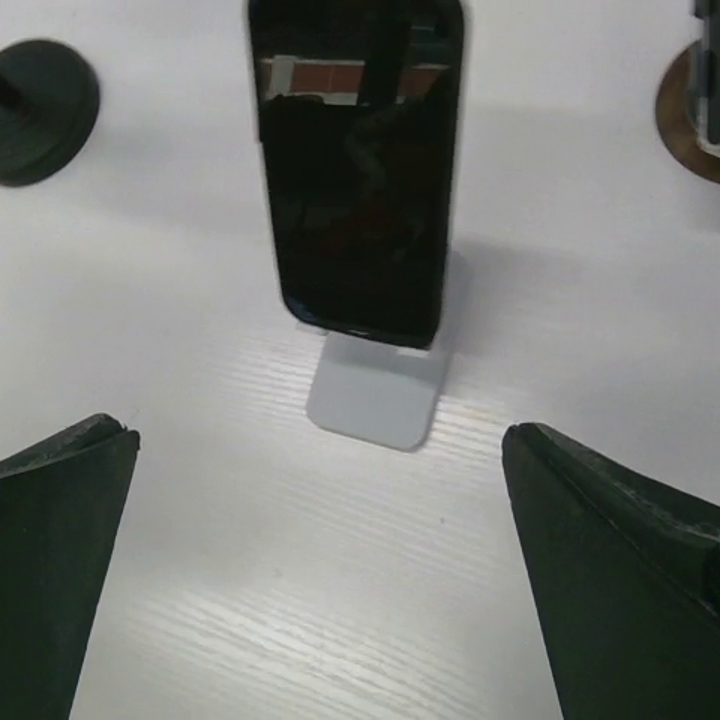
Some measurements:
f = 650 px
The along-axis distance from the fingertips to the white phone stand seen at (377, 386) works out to 12.7 cm.
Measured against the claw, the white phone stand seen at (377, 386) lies right.
